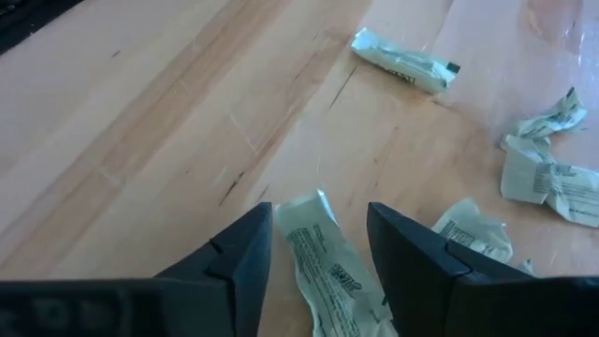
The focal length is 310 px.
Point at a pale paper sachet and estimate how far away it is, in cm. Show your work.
Pixel: (343, 295)
Edge pixels: (297, 282), (361, 262)
Size in pixels = √((361 - 297)² + (282 - 262)²) = 67 px
Physical size ≈ 2.4 cm
Depth = focal length × physical size / size in pixels = 310 × 2.4 / 67 = 11.1 cm
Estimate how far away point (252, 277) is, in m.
0.077
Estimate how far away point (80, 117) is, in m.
0.137
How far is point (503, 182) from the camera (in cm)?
14.0
